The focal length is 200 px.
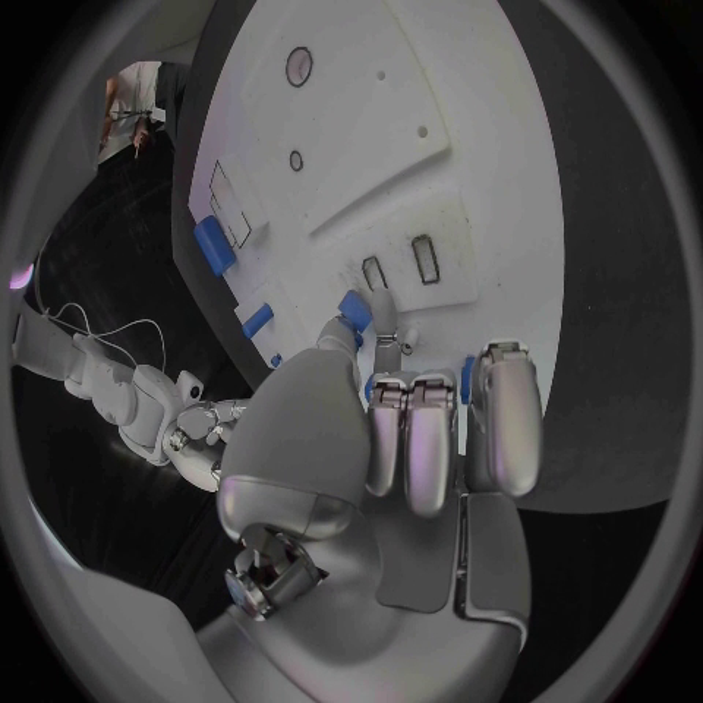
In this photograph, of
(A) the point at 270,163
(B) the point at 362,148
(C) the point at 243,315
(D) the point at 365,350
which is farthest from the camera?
(C) the point at 243,315

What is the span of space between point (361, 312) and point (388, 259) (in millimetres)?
34

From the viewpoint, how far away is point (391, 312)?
12.7 centimetres

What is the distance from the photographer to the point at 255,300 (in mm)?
224

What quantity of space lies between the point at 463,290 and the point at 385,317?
0.05 metres

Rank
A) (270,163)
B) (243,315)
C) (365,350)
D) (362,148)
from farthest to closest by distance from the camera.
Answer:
(243,315) → (365,350) → (270,163) → (362,148)

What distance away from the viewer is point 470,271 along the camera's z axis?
0.312ft

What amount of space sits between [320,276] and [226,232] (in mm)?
142

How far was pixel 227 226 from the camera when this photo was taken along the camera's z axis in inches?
6.96

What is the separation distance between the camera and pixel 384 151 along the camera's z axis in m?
0.08

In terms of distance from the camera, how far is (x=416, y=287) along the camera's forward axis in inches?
4.64

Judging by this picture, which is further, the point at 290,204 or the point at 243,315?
the point at 243,315

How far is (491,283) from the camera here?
0.320 feet

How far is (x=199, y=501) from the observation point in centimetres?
84.7

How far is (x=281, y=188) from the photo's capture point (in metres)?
0.13

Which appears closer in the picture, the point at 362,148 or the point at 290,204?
the point at 362,148

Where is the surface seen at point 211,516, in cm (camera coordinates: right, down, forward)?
(-80.7, 73.3, 78.8)

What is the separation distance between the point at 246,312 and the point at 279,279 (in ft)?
0.30

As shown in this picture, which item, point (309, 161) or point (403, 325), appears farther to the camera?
point (403, 325)

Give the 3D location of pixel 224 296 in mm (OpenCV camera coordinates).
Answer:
(-251, -86, 326)

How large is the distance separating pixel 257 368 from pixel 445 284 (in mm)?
424

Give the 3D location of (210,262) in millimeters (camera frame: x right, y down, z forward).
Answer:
(-185, -91, 201)

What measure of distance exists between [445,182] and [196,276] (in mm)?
516
